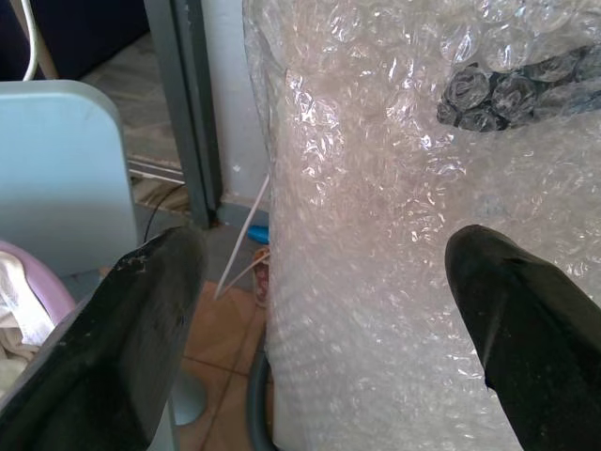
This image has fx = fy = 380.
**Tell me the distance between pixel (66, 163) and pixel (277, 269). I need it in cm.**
They're about 22.5cm apart.

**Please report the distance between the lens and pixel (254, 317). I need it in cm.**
88.0cm from the camera.

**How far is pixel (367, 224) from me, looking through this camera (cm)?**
The depth is 14.5cm.

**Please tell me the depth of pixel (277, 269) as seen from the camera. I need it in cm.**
Roughly 21.1cm from the viewpoint.

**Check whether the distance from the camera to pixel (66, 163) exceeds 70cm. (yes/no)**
no

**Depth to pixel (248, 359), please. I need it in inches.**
Estimated at 33.3in.

